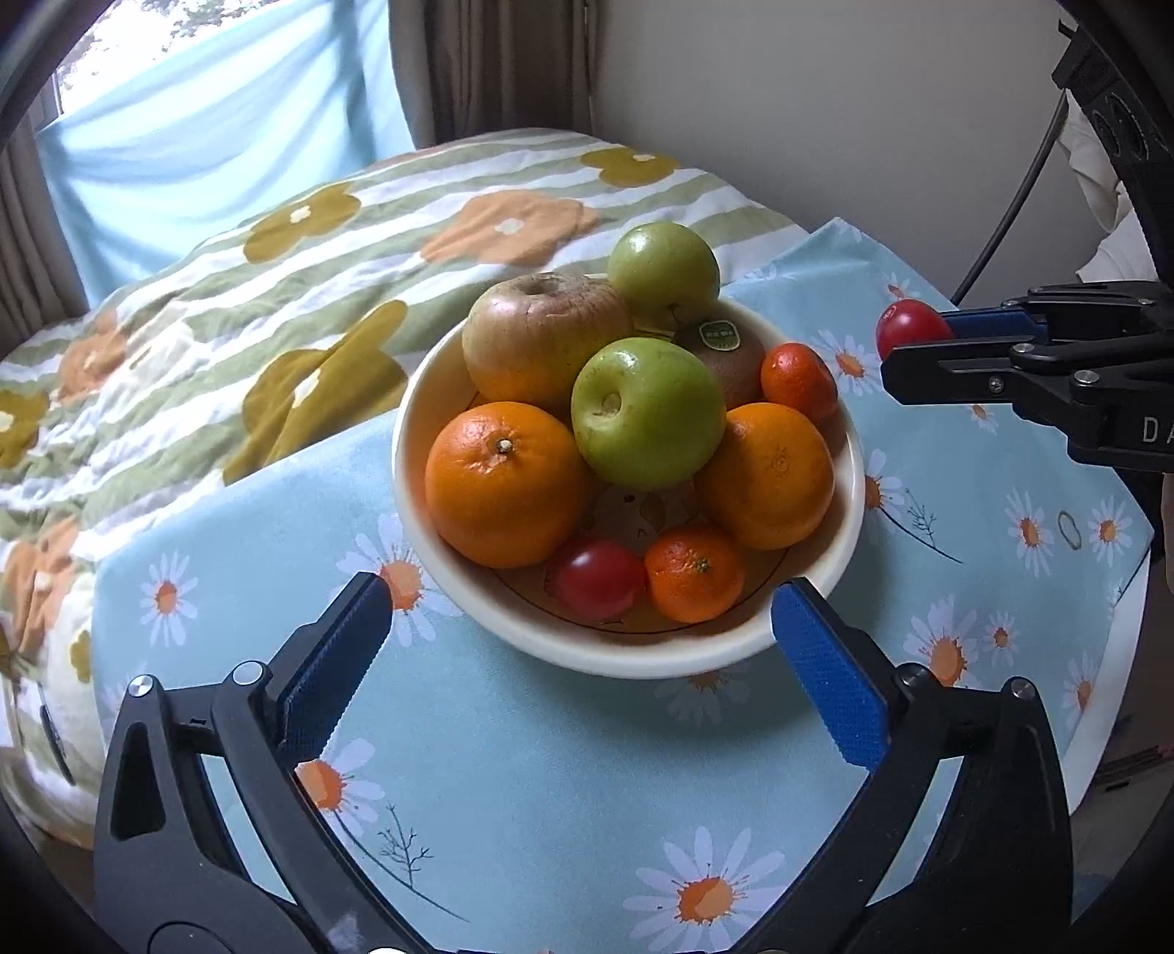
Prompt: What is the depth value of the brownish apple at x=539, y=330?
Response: 16.1 centimetres

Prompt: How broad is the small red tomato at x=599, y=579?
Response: 3.0 centimetres

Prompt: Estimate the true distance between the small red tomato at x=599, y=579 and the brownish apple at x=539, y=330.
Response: 9.0 centimetres

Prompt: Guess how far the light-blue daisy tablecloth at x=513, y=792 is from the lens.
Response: 12.7 centimetres

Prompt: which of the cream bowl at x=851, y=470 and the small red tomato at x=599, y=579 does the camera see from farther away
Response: The cream bowl

